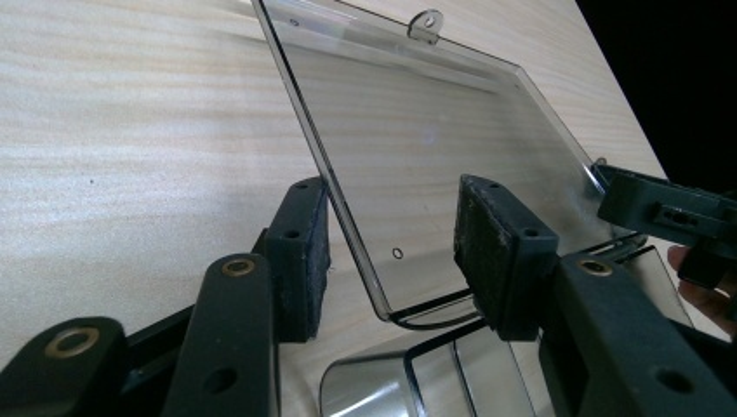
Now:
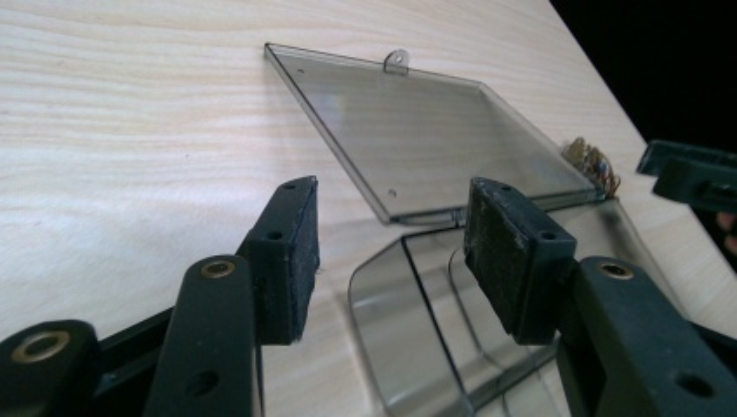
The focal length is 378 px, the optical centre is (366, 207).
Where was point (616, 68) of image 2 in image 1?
[635, 76]
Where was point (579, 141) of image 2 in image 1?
[601, 162]
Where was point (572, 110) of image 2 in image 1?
[594, 122]
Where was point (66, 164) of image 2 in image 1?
out of view
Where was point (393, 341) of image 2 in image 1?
out of view
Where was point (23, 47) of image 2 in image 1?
out of view
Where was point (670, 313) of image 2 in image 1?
on the gripper
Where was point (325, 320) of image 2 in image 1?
out of view
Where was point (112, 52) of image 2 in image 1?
out of view
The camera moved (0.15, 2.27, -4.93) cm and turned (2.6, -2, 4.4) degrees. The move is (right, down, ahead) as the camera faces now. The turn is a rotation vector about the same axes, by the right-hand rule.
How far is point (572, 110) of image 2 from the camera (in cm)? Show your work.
Match in image 1: (594, 122)
Lens distortion: small
With the camera's turn undone = (594, 122) rotated by (-2.6, 2, -4.4) degrees = (603, 120)
Shift in x = 603 - 572 = 31 px
Pixels from centre = 603 - 366 = 237 px
Depth = (focal length × move right - pixels from centre × move ahead) / shift = (378 × 0.15 - 237 × (-4.93)) / 31 = (56.7 - (-1168.41)) / 31 = 1225.11 / 31 = 39.5 cm
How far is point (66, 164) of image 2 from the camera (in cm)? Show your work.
Match in image 1: out of view, so can't triangulate
Estimated depth ≈ 12.1 cm
